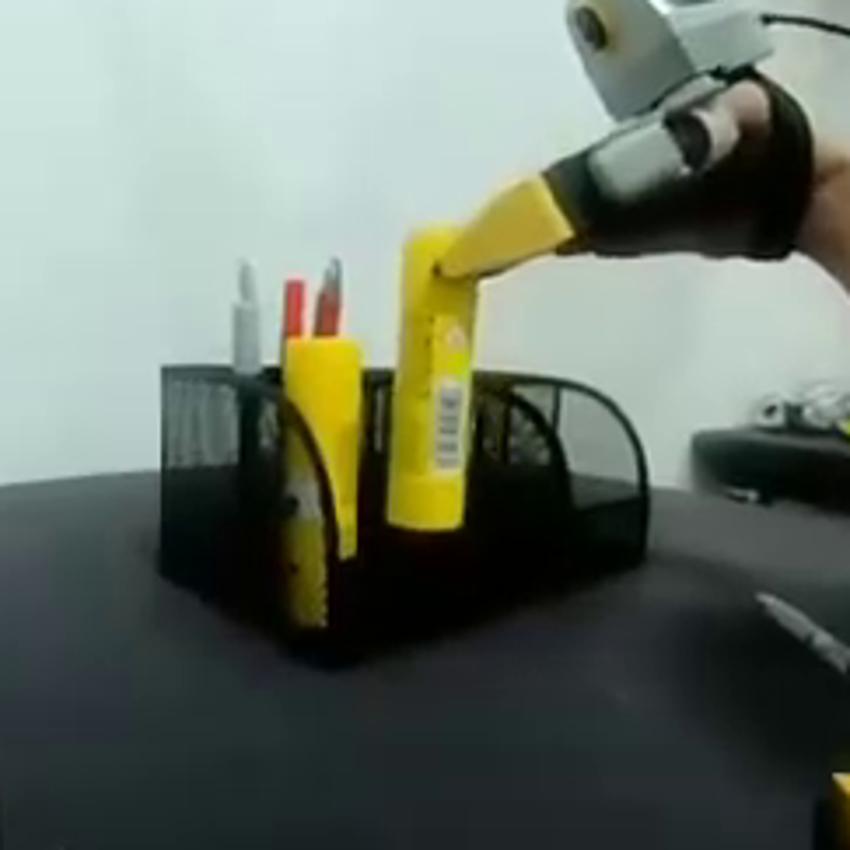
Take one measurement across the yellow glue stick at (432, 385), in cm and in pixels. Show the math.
True span: about 11.2 cm
Opposite edges: (426, 530), (439, 230)
Span in the image = sqrt((439 - 426)^2 + (530 - 230)^2) = 300 px
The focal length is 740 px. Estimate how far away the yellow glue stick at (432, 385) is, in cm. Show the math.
Depth = focal length * true span / span in the image = 740 * 11.2 / 300 = 27.6 cm
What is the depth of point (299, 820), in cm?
15.9
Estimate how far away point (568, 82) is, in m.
0.898
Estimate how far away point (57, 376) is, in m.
0.554
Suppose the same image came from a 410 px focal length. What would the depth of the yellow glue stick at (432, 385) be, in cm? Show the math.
Depth = focal length * true span / span in the image = 410 * 11.2 / 300 = 15.3 cm
